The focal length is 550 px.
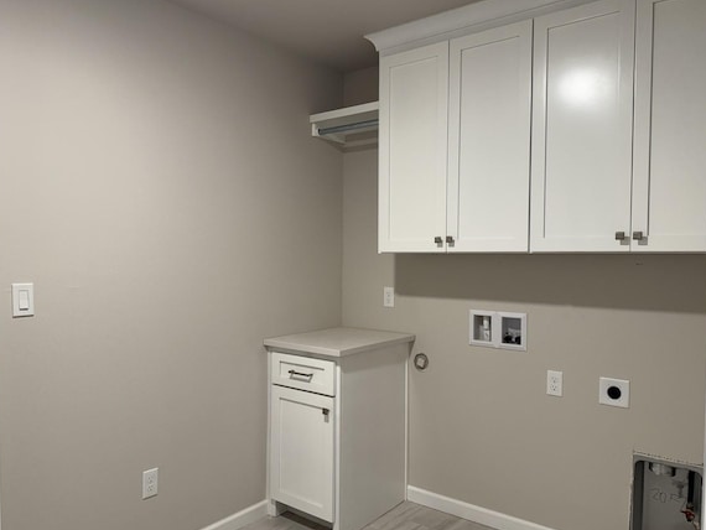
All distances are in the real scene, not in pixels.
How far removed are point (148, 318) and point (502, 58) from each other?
1883 mm

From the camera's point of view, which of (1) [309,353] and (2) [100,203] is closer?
(2) [100,203]

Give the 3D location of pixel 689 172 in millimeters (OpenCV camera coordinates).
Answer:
(1176, -322, 1958)

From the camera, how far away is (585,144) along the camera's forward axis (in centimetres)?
217

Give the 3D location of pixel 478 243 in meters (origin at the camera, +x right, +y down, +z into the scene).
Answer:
(0.56, -0.10, 2.46)

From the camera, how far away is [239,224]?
9.14 ft

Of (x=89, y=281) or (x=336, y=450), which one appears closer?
(x=89, y=281)

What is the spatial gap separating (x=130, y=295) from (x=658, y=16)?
2288 mm

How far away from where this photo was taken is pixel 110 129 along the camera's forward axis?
7.37 ft

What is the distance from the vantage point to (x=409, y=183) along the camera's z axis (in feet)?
8.79

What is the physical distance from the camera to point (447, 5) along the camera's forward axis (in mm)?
2511

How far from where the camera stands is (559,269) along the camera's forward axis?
2.59 meters

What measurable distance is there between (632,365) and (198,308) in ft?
6.38

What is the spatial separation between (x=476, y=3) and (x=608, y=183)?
969mm

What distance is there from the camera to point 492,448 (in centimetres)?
279

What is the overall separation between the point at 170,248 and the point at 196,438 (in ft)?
2.97

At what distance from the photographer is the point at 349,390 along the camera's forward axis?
8.80ft

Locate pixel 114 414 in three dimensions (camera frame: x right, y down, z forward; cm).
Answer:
(-99, 62, 227)

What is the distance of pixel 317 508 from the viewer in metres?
2.69

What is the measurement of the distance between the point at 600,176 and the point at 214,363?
1.88 metres
